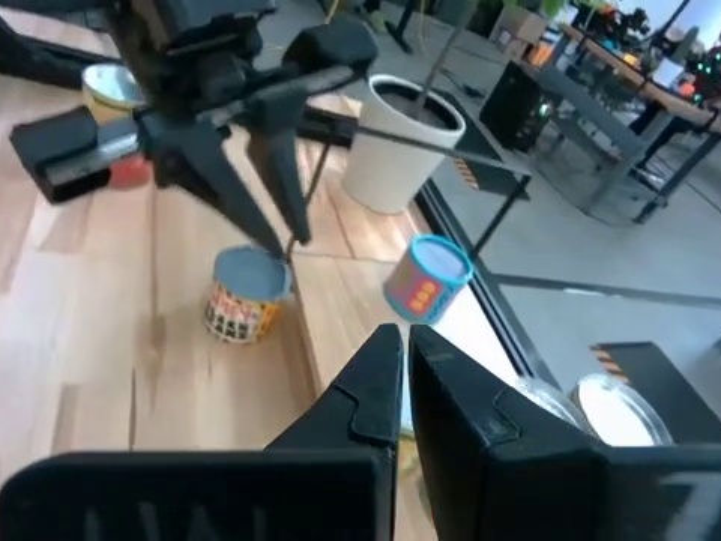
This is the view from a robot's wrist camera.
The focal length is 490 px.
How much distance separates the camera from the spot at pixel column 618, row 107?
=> Close to 133.8 inches.
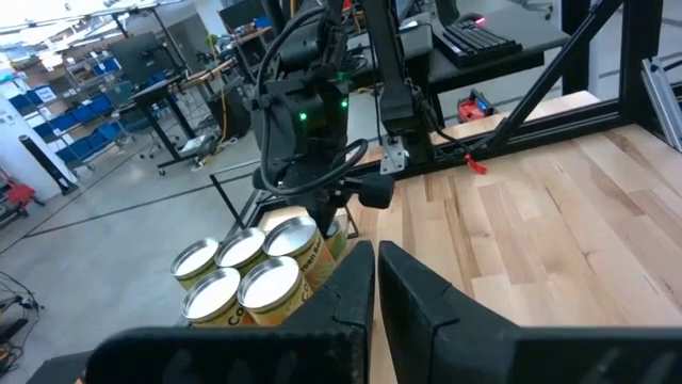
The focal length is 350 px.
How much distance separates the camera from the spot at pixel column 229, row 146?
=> Close to 174.7 inches.
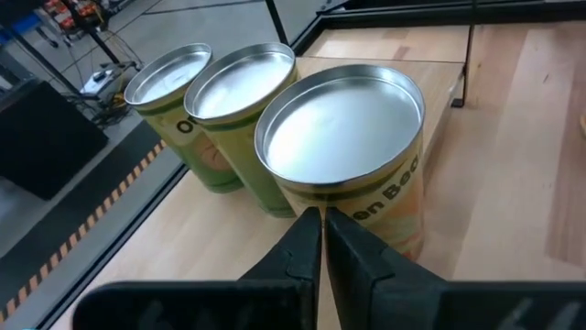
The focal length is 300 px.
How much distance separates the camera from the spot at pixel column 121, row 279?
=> Close to 8.9 inches.
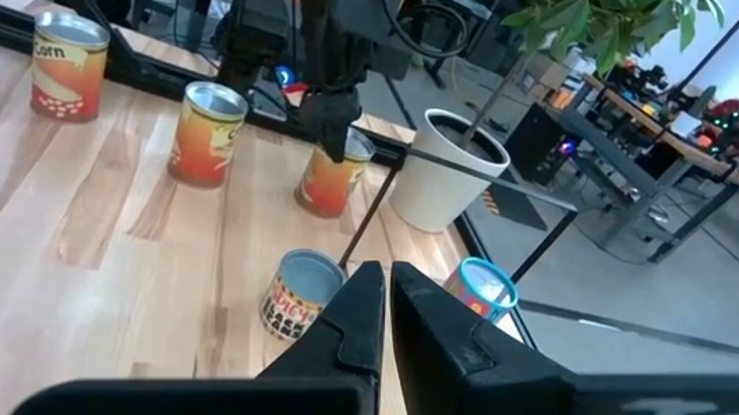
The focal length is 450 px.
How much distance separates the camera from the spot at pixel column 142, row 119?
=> Close to 22.0 inches.
